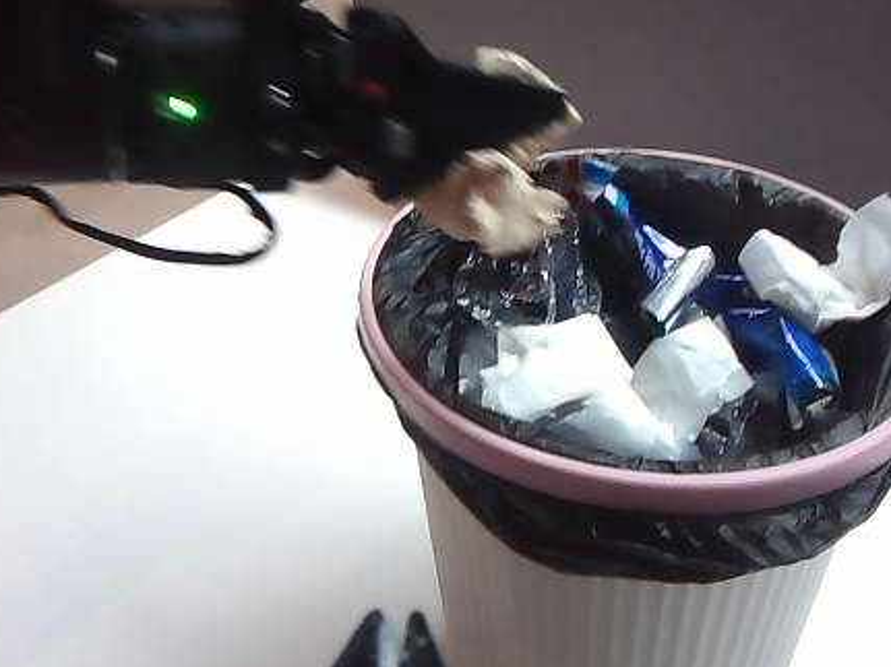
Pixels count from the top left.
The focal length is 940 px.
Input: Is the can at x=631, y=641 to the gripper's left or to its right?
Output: Right
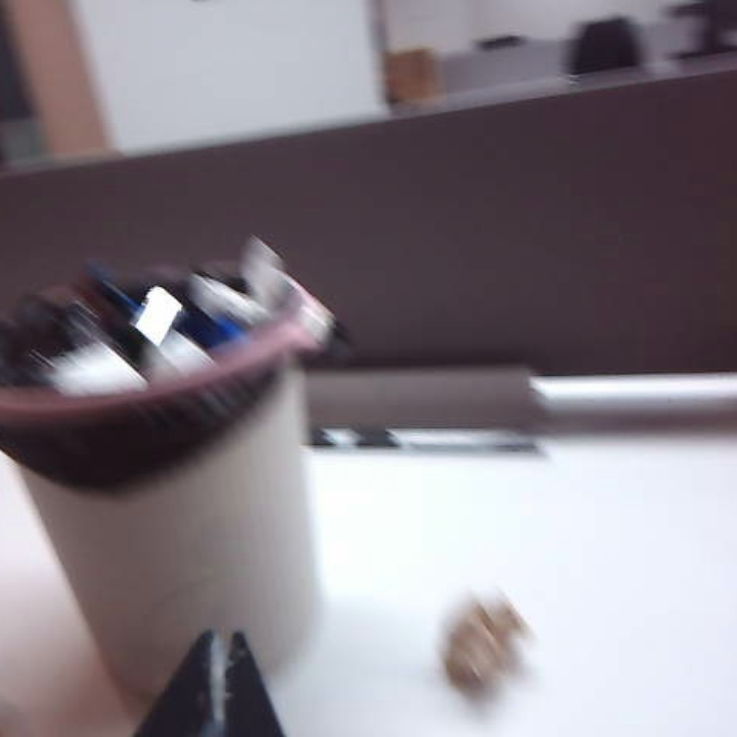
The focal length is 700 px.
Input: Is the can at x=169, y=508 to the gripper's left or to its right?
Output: Left
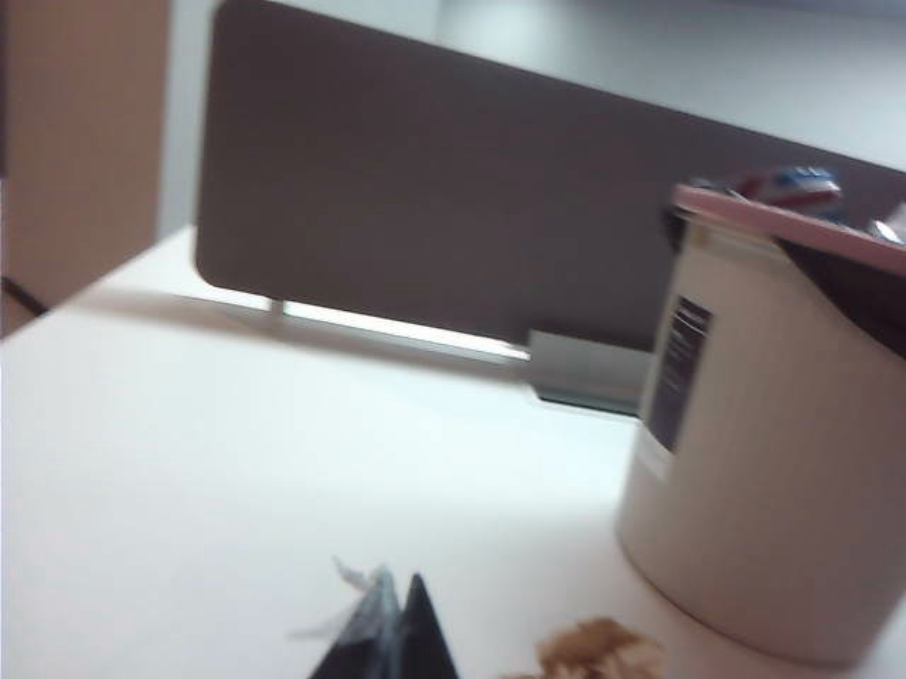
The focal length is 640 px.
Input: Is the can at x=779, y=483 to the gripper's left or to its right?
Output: Right
